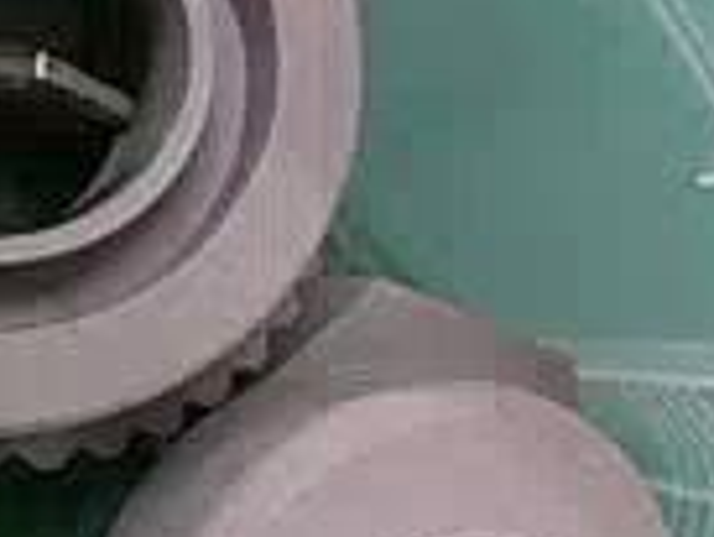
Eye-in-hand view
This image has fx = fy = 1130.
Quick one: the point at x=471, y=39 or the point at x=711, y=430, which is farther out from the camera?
The point at x=711, y=430, by depth.
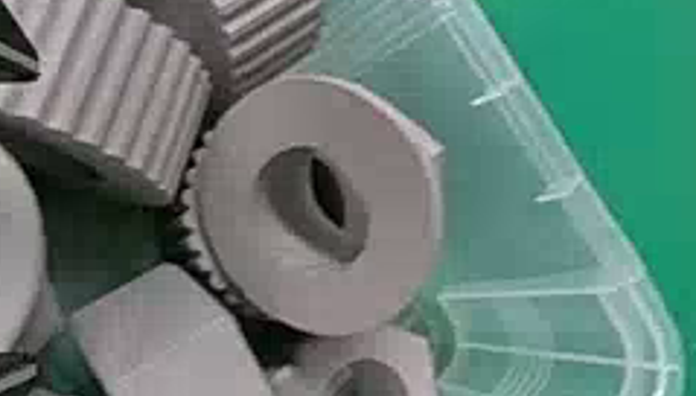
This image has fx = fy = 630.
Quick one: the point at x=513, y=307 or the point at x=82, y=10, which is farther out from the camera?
The point at x=513, y=307, by depth.
